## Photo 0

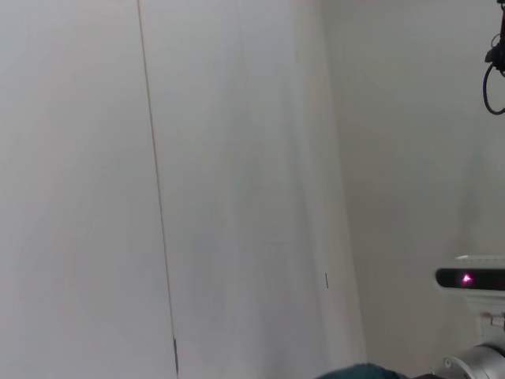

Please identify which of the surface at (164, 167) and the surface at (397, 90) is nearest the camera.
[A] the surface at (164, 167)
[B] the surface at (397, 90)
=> A
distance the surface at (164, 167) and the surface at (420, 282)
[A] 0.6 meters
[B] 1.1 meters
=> B
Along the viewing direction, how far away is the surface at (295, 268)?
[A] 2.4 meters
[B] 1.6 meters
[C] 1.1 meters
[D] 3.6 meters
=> C
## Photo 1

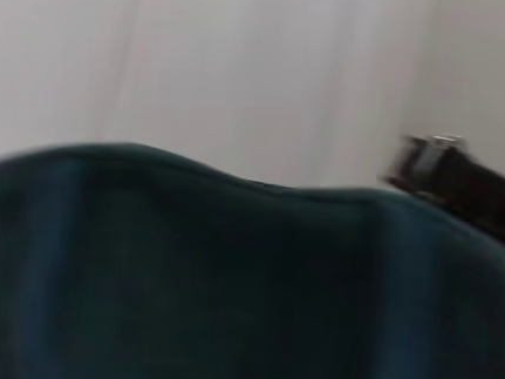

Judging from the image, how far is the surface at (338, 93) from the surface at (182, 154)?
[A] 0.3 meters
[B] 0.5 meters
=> B
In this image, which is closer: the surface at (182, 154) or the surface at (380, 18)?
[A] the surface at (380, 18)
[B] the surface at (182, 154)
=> B
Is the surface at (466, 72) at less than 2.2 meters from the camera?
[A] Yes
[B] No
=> A
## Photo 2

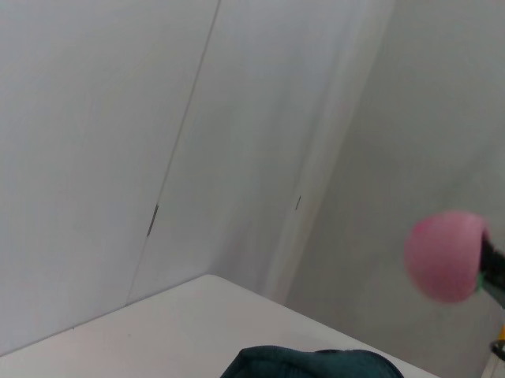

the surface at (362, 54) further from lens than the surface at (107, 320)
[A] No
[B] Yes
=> B
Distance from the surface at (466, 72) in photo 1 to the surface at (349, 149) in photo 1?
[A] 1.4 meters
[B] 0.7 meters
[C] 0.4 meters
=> C
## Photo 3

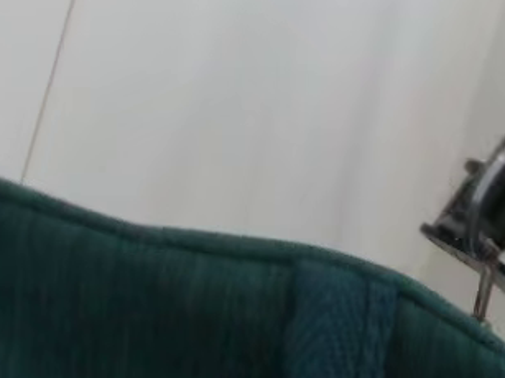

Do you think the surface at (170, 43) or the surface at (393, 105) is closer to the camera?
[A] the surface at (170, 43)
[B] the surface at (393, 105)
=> A
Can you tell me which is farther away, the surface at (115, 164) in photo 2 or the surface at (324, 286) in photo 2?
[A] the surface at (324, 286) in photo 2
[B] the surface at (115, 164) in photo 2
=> A
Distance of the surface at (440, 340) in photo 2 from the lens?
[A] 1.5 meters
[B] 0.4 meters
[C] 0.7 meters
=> A
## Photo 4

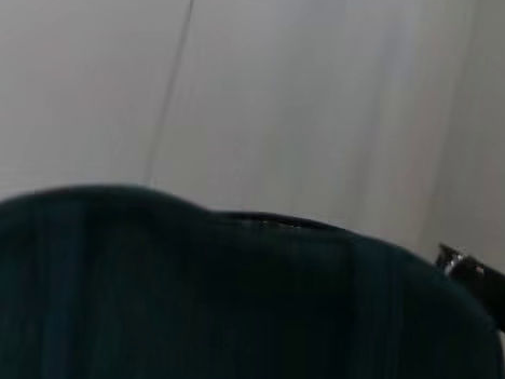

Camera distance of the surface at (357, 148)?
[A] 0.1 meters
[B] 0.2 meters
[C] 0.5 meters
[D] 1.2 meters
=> D
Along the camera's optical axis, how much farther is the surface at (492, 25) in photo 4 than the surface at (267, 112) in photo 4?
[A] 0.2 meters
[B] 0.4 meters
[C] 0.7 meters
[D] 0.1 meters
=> C
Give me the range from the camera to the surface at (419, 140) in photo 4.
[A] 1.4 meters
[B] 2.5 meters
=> A
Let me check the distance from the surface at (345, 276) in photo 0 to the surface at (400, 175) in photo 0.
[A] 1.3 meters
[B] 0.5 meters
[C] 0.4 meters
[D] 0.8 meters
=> C
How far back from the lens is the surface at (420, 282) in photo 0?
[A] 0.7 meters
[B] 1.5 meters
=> B
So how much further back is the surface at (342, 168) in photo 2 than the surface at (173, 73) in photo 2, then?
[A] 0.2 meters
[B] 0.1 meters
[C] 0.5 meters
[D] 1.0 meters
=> D
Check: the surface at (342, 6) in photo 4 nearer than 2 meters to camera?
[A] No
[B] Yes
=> B
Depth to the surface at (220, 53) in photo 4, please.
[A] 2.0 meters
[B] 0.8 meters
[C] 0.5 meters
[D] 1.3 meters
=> B
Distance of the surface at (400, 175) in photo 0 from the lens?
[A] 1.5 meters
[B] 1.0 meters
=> A
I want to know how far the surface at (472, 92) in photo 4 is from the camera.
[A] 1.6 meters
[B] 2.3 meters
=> A
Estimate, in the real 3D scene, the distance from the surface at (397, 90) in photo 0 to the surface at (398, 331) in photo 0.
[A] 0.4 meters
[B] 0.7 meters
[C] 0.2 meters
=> B
